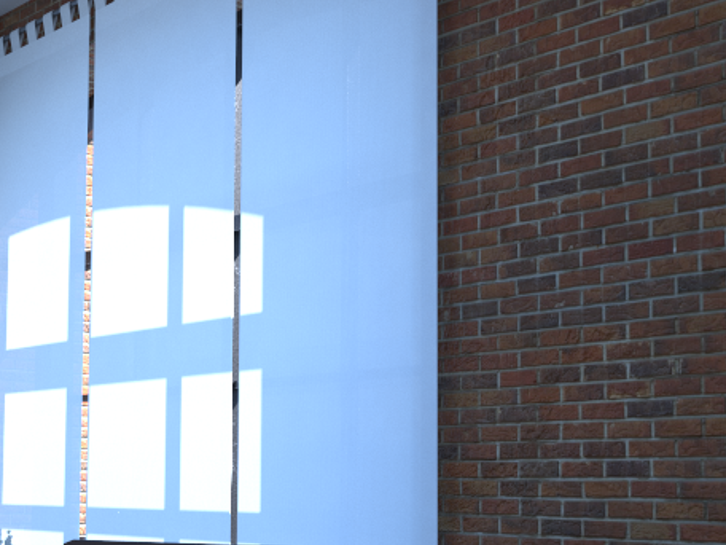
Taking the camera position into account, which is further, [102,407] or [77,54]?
[77,54]

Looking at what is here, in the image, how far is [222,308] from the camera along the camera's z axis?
636 centimetres

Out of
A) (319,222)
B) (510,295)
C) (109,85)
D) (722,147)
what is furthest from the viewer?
(109,85)

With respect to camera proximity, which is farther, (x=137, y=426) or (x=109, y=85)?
(x=109, y=85)

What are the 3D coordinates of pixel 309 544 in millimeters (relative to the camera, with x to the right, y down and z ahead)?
(-218, 1116, 5756)

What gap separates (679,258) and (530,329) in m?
0.64

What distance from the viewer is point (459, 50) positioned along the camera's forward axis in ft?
18.2

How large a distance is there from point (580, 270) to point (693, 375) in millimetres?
590

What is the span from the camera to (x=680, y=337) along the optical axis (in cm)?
466

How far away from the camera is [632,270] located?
4.83 metres

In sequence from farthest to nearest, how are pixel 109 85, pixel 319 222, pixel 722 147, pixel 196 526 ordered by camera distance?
1. pixel 109 85
2. pixel 196 526
3. pixel 319 222
4. pixel 722 147

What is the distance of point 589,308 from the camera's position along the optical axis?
4.94 meters

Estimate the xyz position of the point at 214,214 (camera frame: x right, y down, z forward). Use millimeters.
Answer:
(-685, -267, 6478)

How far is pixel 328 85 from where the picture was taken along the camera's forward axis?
597 cm

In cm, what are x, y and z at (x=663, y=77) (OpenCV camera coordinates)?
(98, -64, 483)

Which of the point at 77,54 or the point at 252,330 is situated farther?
the point at 77,54

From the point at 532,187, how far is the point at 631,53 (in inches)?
22.7

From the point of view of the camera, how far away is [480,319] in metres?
5.31

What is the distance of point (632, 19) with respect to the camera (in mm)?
4951

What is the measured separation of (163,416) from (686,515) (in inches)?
112

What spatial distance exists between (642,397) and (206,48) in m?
2.92

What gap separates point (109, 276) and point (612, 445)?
317 cm

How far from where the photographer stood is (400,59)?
566 cm
